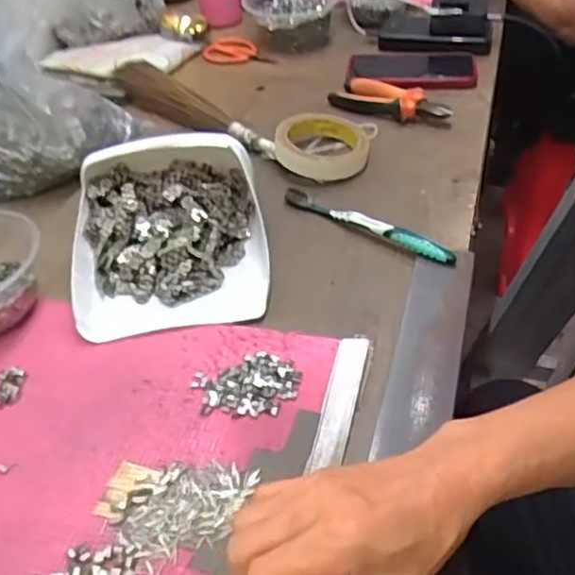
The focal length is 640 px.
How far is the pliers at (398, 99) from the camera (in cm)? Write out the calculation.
Edges: (328, 93), (452, 115)
Actual span parallel to the image plane: about 15.1 cm
Span in pixels = sqrt((452 - 328)^2 + (115 - 93)^2) = 126 px
Depth = focal length * actual span / span in pixels = 640 * 15.1 / 126 = 76.7 cm
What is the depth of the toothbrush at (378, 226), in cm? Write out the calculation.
Edges: (286, 193), (456, 260)
Actual span parallel to the image plane: about 16.8 cm
Span in pixels = sqrt((456 - 286)^2 + (260 - 193)^2) = 183 px
Depth = focal length * actual span / span in pixels = 640 * 16.8 / 183 = 58.8 cm
